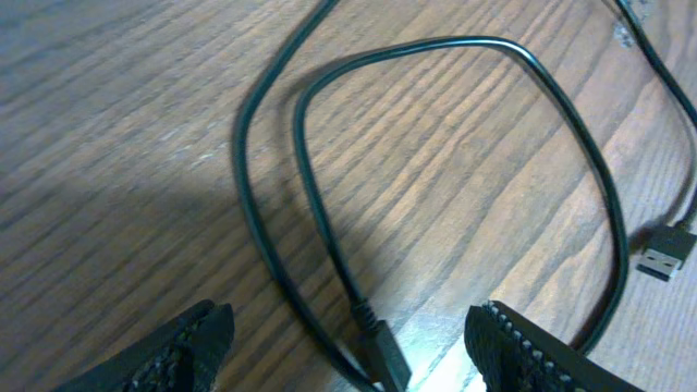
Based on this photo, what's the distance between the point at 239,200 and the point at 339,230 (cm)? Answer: 3.5 centimeters
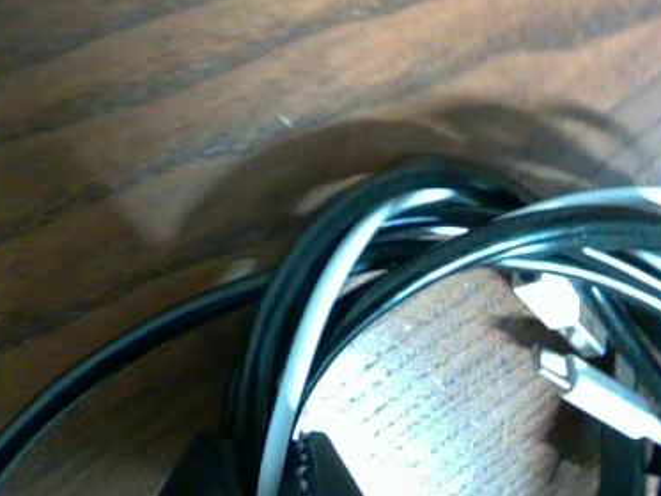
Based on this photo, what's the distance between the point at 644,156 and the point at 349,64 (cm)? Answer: 7.0 centimeters
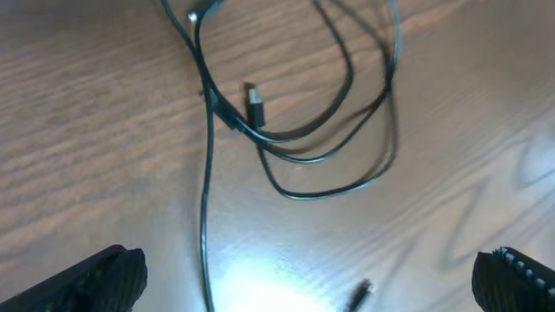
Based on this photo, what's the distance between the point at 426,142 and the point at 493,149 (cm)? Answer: 9.6 centimeters
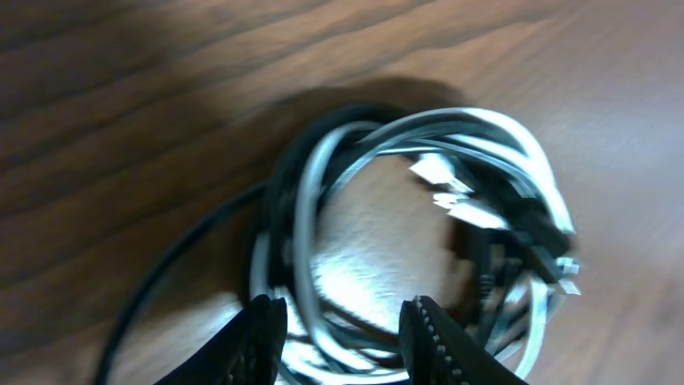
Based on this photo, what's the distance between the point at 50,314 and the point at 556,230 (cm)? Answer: 15.6 centimeters
